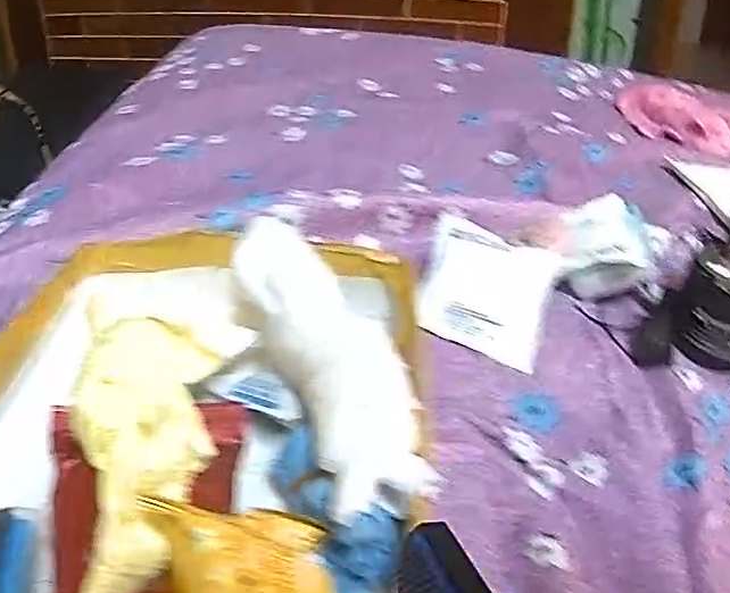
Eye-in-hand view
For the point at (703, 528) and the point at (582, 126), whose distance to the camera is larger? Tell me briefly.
The point at (582, 126) is the more distant one.
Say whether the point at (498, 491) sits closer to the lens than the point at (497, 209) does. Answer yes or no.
Yes
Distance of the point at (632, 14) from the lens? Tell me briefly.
Around 1437 millimeters.
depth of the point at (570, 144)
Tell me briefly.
I'd estimate 626 millimeters.
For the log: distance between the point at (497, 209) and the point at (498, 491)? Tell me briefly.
Roughly 224 millimeters in a straight line.
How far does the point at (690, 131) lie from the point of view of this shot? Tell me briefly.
Around 679 millimeters.
